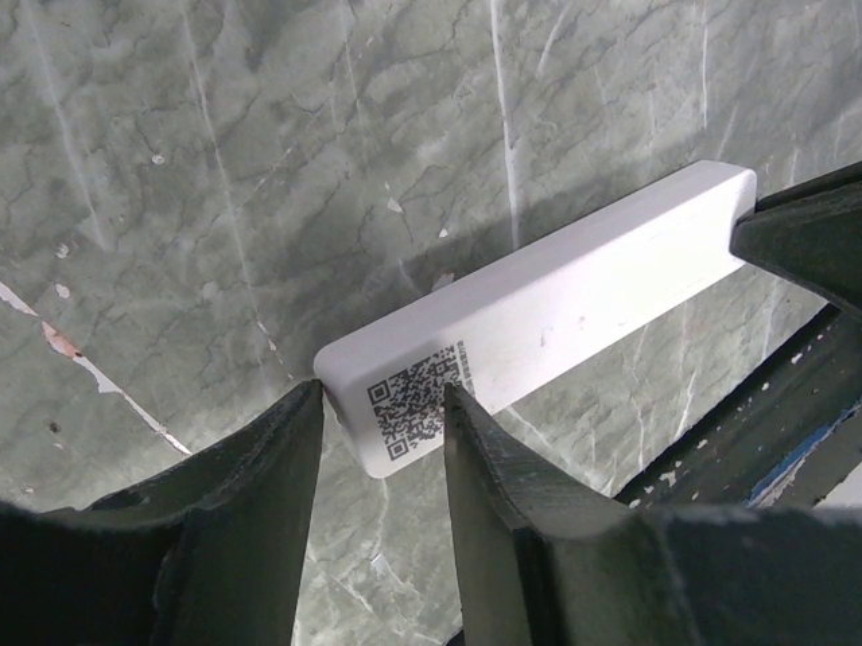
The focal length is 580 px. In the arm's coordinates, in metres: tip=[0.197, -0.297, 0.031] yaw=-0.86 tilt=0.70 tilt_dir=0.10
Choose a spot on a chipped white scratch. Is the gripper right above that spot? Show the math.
Chipped white scratch: pixel (555, 30)
Going straight down, the gripper lands at: (381, 394)
Error right in the picture: about 0.058 m
Error up in the picture: about 0.091 m
Picture right, in the arm's axes = (cos(yaw), sin(yaw)) = (cos(-0.86), sin(-0.86)) = (0.652, -0.758)
Picture up, in the arm's axes = (-sin(yaw), cos(yaw)) = (0.758, 0.652)
Move = error right * picture right + error up * picture up = 0.058 * (0.652, -0.758) + 0.091 * (0.758, 0.652) = (0.107, 0.015) m
New position = tip + move = (0.197, -0.297) + (0.107, 0.015) = (0.304, -0.282) m
Distance to move = sqrt(0.107^2 + 0.015^2) = 0.108 m
Lined up (within 0.02 m)? 0.108 >= 0.02, so no
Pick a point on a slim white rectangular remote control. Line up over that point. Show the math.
Slim white rectangular remote control: pixel (496, 333)
Going straight down, the gripper lands at: (381, 394)
Error right in the picture: about 0.032 m
Error up in the picture: about 0.014 m
Picture right, in the arm's axes = (cos(yaw), sin(yaw)) = (cos(-0.86), sin(-0.86)) = (0.652, -0.758)
Picture up, in the arm's axes = (-sin(yaw), cos(yaw)) = (0.758, 0.652)
Move = error right * picture right + error up * picture up = 0.032 * (0.652, -0.758) + 0.014 * (0.758, 0.652) = (0.031, -0.015) m
New position = tip + move = (0.197, -0.297) + (0.031, -0.015) = (0.228, -0.312) m
Distance to move = sqrt(0.031^2 + (-0.015)^2) = 0.034 m
Already lined up (within 0.02 m)? 0.034 >= 0.02, so no
